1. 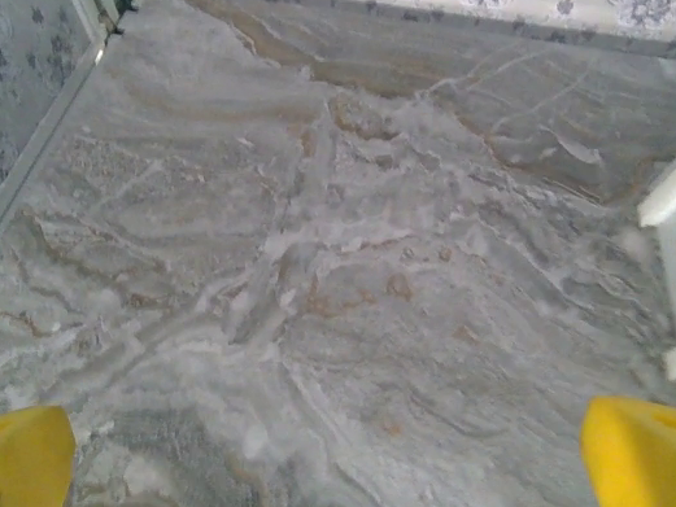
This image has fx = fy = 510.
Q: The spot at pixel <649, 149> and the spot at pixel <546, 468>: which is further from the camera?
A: spot at pixel <649, 149>
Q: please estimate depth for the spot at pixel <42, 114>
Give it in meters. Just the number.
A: 0.395
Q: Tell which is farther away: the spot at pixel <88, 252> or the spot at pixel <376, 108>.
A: spot at pixel <376, 108>
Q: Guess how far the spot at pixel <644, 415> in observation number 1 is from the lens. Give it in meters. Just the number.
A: 0.083
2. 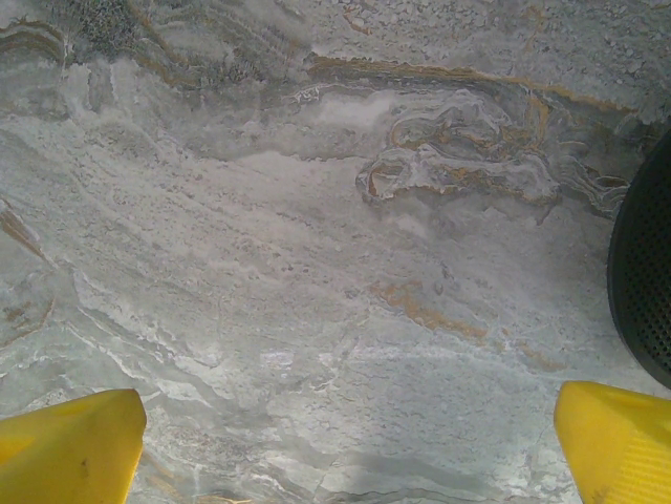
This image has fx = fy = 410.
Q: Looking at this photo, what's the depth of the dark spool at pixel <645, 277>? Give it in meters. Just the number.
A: 0.223
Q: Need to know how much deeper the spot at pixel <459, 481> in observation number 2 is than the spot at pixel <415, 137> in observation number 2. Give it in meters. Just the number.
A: 0.052
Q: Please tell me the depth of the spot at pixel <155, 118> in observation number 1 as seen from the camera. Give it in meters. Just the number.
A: 0.336
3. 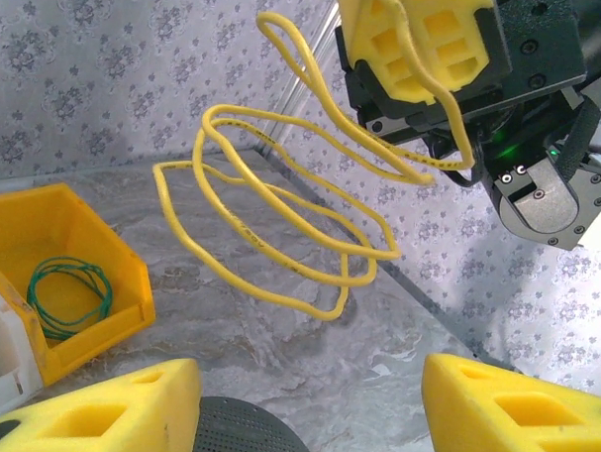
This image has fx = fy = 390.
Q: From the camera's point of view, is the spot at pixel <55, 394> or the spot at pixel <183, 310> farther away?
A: spot at pixel <183, 310>
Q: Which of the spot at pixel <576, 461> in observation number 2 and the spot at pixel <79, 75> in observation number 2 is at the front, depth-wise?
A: spot at pixel <576, 461> in observation number 2
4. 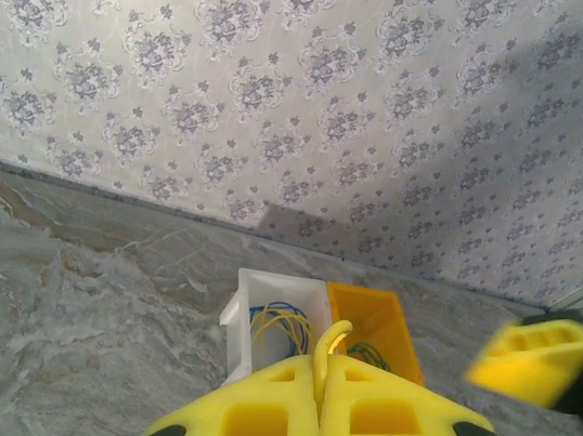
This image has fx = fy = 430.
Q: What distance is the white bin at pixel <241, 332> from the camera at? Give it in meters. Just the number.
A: 0.467
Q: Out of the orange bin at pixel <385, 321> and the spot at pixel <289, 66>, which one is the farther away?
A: orange bin at pixel <385, 321>
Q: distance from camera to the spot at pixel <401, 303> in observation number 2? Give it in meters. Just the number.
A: 0.227
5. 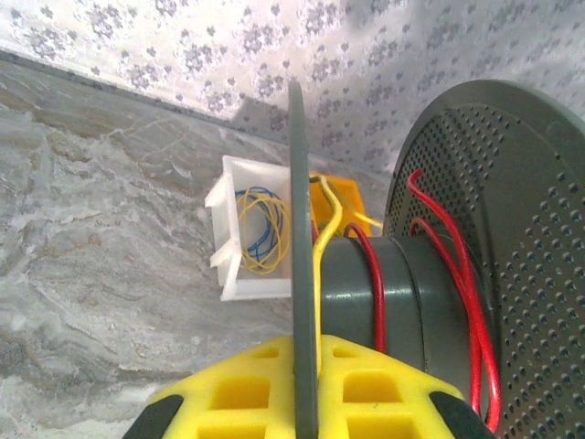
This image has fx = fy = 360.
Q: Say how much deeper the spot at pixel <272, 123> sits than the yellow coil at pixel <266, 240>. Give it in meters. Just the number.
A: 0.111
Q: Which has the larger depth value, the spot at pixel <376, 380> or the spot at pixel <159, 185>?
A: spot at pixel <159, 185>
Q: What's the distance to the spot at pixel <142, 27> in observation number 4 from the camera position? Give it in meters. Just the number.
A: 0.435
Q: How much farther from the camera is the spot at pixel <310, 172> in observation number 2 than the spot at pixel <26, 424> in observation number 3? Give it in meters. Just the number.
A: 0.145
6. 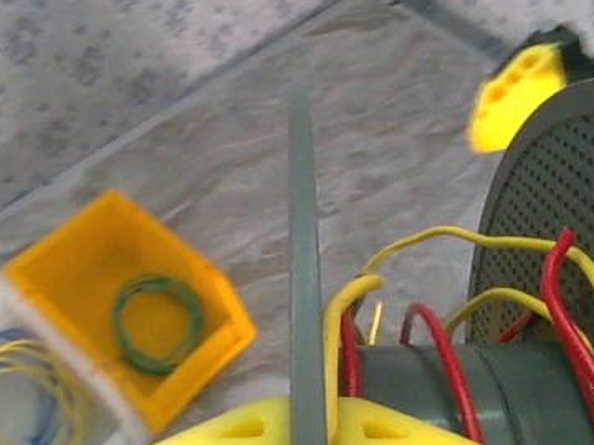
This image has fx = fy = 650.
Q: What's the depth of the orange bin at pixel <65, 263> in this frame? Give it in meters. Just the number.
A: 0.576
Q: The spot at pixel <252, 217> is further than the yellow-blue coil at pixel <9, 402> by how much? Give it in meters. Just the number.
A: 0.140
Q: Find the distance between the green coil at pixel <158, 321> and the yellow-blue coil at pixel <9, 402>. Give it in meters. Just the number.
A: 0.137
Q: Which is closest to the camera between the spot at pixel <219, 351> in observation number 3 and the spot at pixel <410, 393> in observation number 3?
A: spot at pixel <219, 351> in observation number 3
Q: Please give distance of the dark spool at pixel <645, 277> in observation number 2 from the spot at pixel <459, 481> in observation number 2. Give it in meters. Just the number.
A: 0.163
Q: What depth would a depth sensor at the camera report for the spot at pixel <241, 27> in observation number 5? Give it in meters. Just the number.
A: 0.464
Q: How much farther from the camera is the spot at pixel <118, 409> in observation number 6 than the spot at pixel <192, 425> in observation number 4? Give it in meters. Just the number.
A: 0.432
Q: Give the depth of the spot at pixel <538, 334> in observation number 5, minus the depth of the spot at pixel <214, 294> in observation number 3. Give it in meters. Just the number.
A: -0.426
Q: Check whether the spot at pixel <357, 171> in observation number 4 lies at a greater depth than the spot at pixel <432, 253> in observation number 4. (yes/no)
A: no
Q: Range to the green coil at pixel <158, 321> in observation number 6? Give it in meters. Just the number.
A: 0.594
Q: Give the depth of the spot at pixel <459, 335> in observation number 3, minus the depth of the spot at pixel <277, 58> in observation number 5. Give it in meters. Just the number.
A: 0.312
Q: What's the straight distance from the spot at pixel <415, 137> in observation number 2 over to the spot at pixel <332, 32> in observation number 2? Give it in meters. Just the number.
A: 0.063
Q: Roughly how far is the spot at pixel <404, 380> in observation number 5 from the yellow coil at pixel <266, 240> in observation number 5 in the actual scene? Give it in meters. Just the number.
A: 0.465
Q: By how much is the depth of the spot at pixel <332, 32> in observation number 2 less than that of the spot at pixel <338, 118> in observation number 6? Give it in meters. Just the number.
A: 0.573
